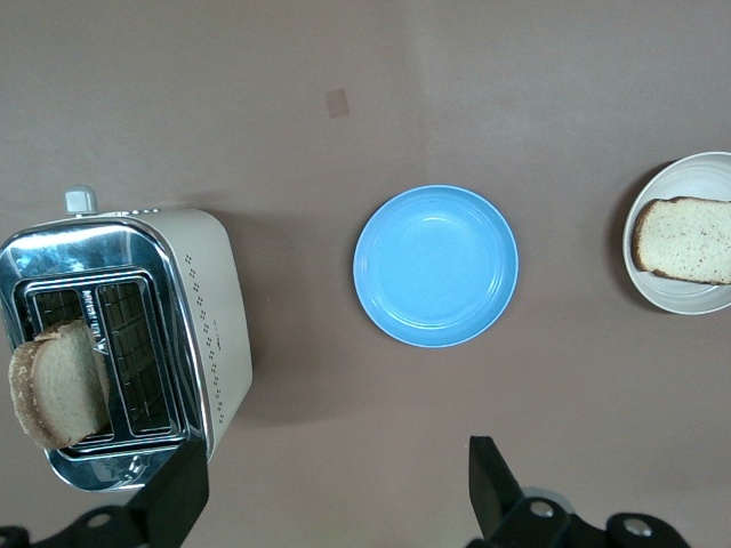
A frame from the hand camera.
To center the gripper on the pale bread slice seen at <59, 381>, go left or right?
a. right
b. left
b.
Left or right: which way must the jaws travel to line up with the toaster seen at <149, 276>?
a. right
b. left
b.
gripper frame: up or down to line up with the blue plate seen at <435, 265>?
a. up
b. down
a.
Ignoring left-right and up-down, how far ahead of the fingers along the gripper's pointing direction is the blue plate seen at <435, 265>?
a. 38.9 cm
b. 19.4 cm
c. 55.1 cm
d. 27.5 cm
a.
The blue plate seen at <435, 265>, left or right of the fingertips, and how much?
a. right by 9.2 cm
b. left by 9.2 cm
a.
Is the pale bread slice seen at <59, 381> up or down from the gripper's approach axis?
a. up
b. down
b.
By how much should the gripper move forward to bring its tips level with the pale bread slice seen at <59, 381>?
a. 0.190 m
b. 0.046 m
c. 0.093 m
a.
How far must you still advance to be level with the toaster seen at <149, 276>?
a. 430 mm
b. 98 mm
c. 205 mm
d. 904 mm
c.
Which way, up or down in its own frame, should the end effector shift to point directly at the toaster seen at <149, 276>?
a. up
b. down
a.
